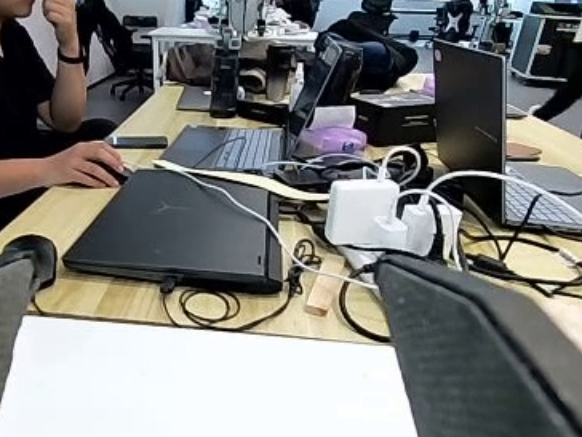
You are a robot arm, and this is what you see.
How much larger is the depth of the spot at pixel x=338, y=77 than that of the spot at pixel x=336, y=221?
[A] 296 mm
[B] 439 mm
Answer: [B]
How much larger is the depth of the spot at pixel x=307, y=152 than that of the spot at pixel x=125, y=290?
[A] 150 mm
[B] 260 mm
[C] 452 mm
Answer: [C]
How much larger is the depth of the spot at pixel x=371, y=325 than that of the spot at pixel x=421, y=300?
[A] 456 mm
[B] 125 mm
[C] 238 mm
Answer: [A]
Find the distance between the spot at pixel x=336, y=221 and the spot at pixel x=125, y=290.
[A] 267 mm
[B] 560 mm
Answer: [A]
what is distance between the spot at pixel x=168, y=149 and the spot at pixel x=421, y=300
[A] 2139 mm
[B] 1053 mm
Answer: [B]
